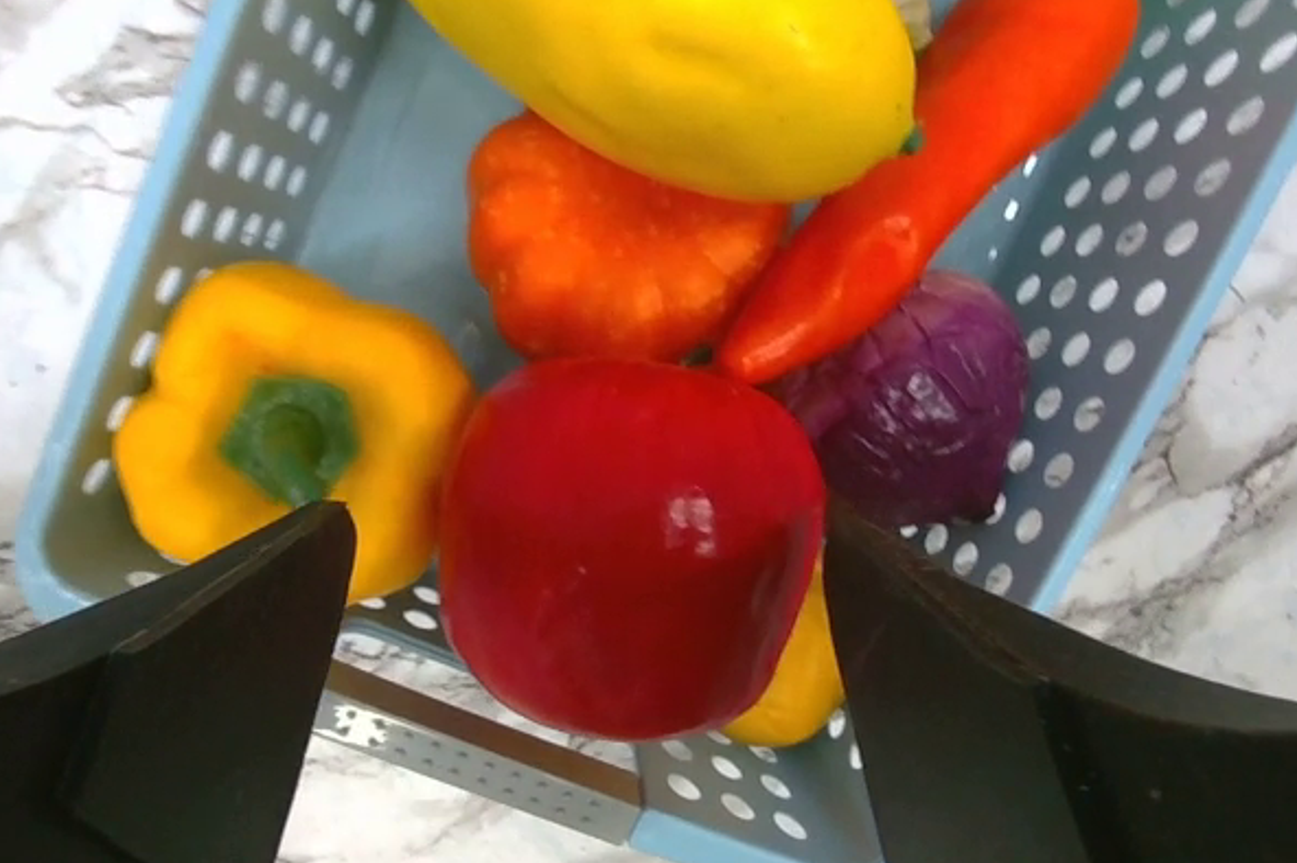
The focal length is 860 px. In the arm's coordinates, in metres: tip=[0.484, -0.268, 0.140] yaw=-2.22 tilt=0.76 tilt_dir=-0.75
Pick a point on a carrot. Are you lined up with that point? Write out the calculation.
Carrot: at (1032, 40)
Where the gripper would land, going straight down: (580, 536)
Gap right in the image ≈ 0.107 m
Gap up in the image ≈ 0.101 m
Image right, in the arm's axes = (cos(yaw), sin(yaw)) = (cos(-2.22), sin(-2.22)) = (-0.605, -0.797)
Image up, in the arm's axes = (-sin(yaw), cos(yaw)) = (0.797, -0.605)
Move = gap right · image right + gap up · image up = 0.107 · (-0.605, -0.797) + 0.101 · (0.797, -0.605) = (0.016, -0.146) m
New position = tip + move = (0.484, -0.268) + (0.016, -0.146) = (0.500, -0.414) m
Distance to move = √(0.016² + (-0.146)²) = 0.147 m
Lined up (within 0.02 m)? 0.147 ≥ 0.02, so no
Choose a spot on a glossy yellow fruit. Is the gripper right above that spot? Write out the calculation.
Glossy yellow fruit: at (706, 36)
Where the gripper would land, going straight down: (580, 536)
Gap right in the image ≈ 0.020 m
Gap up in the image ≈ 0.082 m
Image right, in the arm's axes = (cos(yaw), sin(yaw)) = (cos(-2.22), sin(-2.22)) = (-0.605, -0.797)
Image up, in the arm's axes = (-sin(yaw), cos(yaw)) = (0.797, -0.605)
Move = gap right · image right + gap up · image up = 0.020 · (-0.605, -0.797) + 0.082 · (0.797, -0.605) = (0.053, -0.066) m
New position = tip + move = (0.484, -0.268) + (0.053, -0.066) = (0.537, -0.334) m
Distance to move = √(0.053² + (-0.066)²) = 0.085 m
Lined up (within 0.02 m)? 0.085 ≥ 0.02, so no
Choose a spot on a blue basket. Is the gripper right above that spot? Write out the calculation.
Blue basket: at (327, 123)
Where the gripper would land, going straight down: (580, 536)
Gap right in the image ≈ -0.061 m
Gap up in the image ≈ 0.088 m
Image right, in the arm's axes = (cos(yaw), sin(yaw)) = (cos(-2.22), sin(-2.22)) = (-0.605, -0.797)
Image up, in the arm's axes = (-sin(yaw), cos(yaw)) = (0.797, -0.605)
Move = gap right · image right + gap up · image up = -0.061 · (-0.605, -0.797) + 0.088 · (0.797, -0.605) = (0.107, -0.005) m
New position = tip + move = (0.484, -0.268) + (0.107, -0.005) = (0.591, -0.273) m
Distance to move = √(0.107² + (-0.005)²) = 0.107 m
Lined up (within 0.02 m)? 0.107 ≥ 0.02, so no
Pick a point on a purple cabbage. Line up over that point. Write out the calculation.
Purple cabbage: at (910, 417)
Where the gripper would land, going straight down: (580, 536)
Gap right in the image ≈ 0.075 m
Gap up in the image ≈ 0.015 m
Image right, in the arm's axes = (cos(yaw), sin(yaw)) = (cos(-2.22), sin(-2.22)) = (-0.605, -0.797)
Image up, in the arm's axes = (-sin(yaw), cos(yaw)) = (0.797, -0.605)
Move = gap right · image right + gap up · image up = 0.075 · (-0.605, -0.797) + 0.015 · (0.797, -0.605) = (-0.033, -0.069) m
New position = tip + move = (0.484, -0.268) + (-0.033, -0.069) = (0.451, -0.337) m
Distance to move = √((-0.033)² + (-0.069)²) = 0.076 m
Lined up already (within 0.02 m)? 0.076 ≥ 0.02, so no
